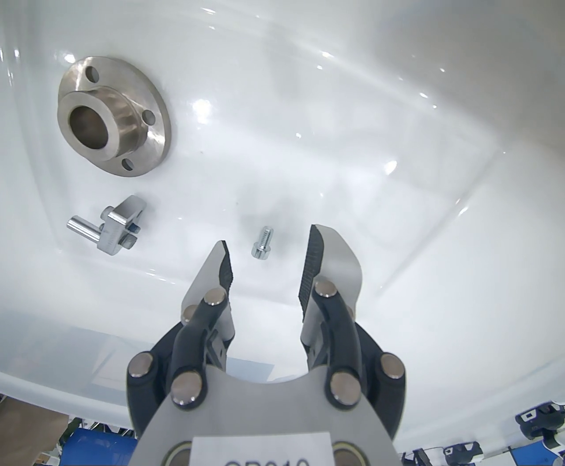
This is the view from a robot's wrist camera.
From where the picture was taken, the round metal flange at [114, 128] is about 3.6 inches away.
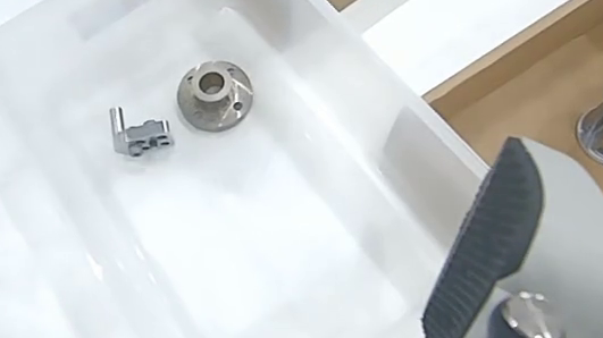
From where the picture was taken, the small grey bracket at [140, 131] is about 15.0 inches away.
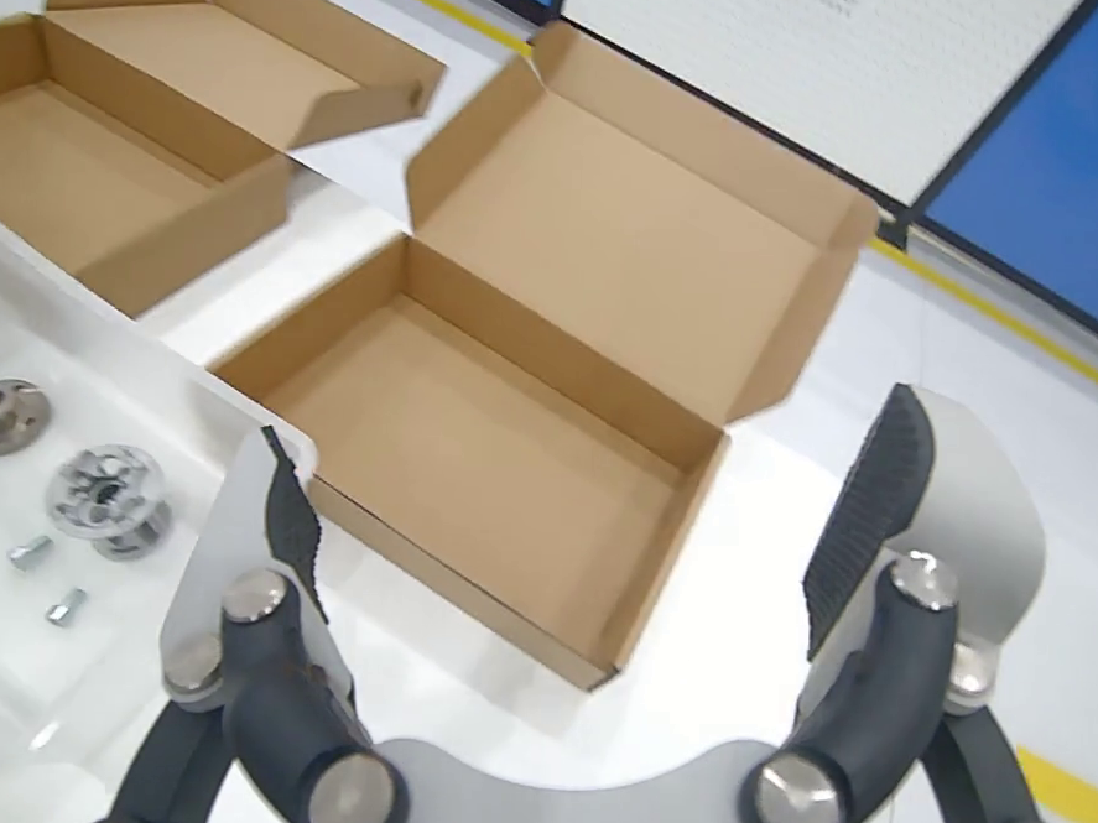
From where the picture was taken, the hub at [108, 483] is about 12.8 inches away.
